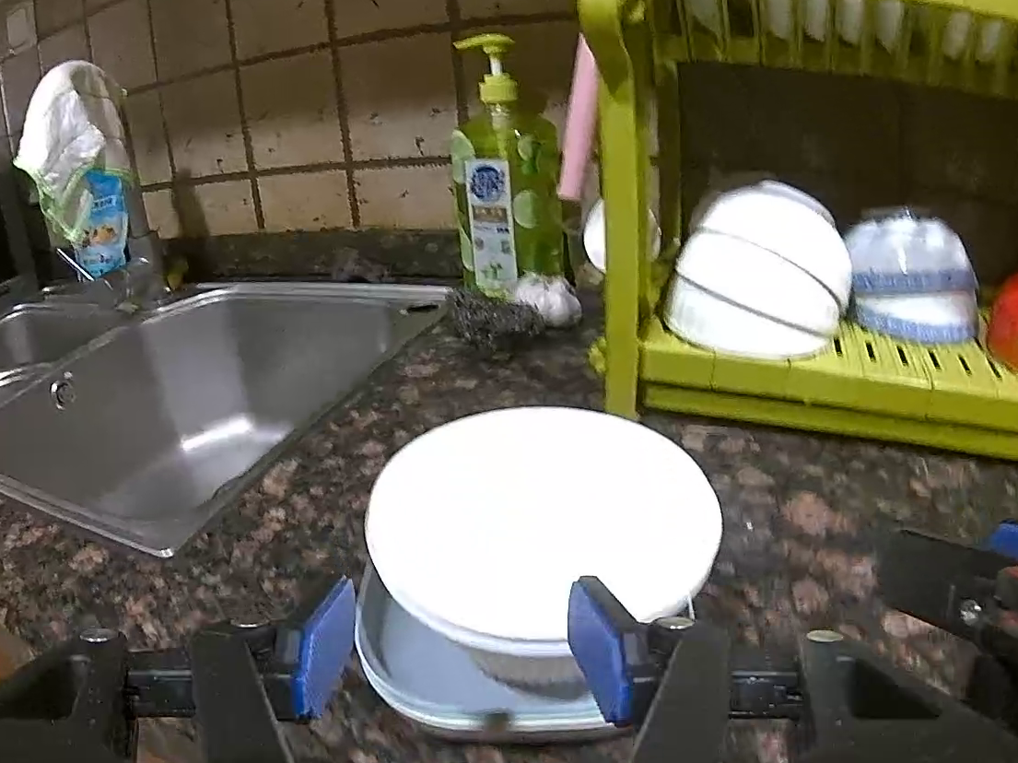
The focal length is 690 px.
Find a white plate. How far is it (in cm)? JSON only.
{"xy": [494, 510], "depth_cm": 27.0}
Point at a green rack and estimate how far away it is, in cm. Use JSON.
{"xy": [944, 401], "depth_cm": 34.7}
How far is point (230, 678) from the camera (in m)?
0.08
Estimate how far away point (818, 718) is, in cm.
6.9
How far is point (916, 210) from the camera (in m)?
0.40
